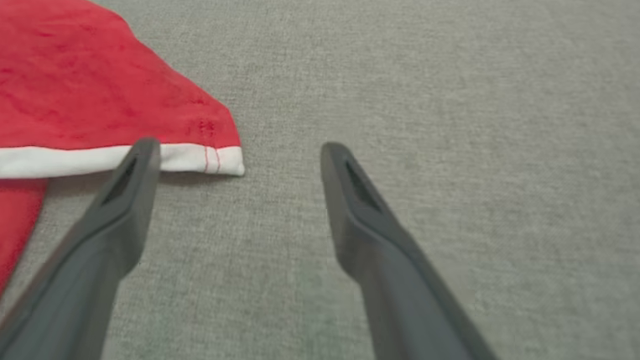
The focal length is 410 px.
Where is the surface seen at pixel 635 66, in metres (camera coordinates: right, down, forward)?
(0.153, -0.056, 0.220)

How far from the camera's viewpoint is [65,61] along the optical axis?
151mm

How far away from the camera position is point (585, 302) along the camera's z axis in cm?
14.2

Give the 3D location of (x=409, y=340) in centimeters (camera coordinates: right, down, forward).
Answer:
(1.3, 2.4, 6.7)

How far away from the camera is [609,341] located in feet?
0.442

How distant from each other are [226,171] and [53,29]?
9.6 centimetres

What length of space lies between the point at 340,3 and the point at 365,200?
0.660 feet

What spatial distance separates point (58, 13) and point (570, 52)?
0.248 meters

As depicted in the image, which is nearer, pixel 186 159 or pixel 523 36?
pixel 186 159

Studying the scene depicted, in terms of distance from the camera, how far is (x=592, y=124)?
0.190 m

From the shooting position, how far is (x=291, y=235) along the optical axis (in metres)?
0.149

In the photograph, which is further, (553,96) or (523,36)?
(523,36)

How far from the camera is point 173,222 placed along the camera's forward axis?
0.487ft

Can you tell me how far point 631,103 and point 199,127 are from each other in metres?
0.190

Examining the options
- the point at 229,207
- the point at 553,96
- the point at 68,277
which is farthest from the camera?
the point at 553,96

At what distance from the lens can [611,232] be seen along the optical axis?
0.516ft

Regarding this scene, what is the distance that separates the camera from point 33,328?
0.187ft

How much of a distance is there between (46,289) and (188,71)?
16.4 cm

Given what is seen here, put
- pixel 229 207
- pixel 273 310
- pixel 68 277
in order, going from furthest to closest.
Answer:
pixel 229 207
pixel 273 310
pixel 68 277

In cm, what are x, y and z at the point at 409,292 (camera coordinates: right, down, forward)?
(1.4, 1.8, 7.3)

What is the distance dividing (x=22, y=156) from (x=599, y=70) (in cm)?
26.2

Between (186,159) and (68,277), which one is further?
(186,159)

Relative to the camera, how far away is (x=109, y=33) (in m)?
0.152
